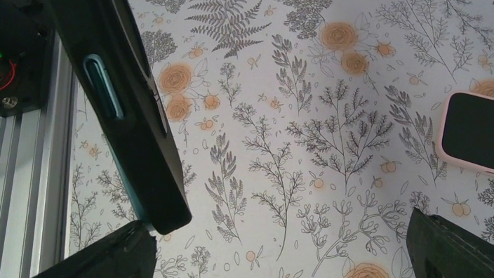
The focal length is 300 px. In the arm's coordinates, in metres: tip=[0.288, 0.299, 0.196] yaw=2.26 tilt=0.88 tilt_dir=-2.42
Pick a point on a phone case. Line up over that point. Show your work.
Phone case: pixel (439, 142)
Going straight down, the gripper lands at: (299, 256)
Error right in the picture ≈ 0.131 m
Error up in the picture ≈ 0.096 m
Picture right, in the arm's axes = (cos(yaw), sin(yaw)) = (cos(2.26), sin(2.26)) = (-0.636, 0.772)
Picture up, in the arm's axes = (-sin(yaw), cos(yaw)) = (-0.772, -0.636)
Move = error right · picture right + error up · picture up = 0.131 · (-0.636, 0.772) + 0.096 · (-0.772, -0.636) = (-0.157, 0.040) m
New position = tip + move = (0.288, 0.299) + (-0.157, 0.040) = (0.131, 0.339) m
Length of the move = √((-0.157)² + 0.040²) = 0.162 m
Lined up already (within 0.02 m)? 0.162 ≥ 0.02, so no
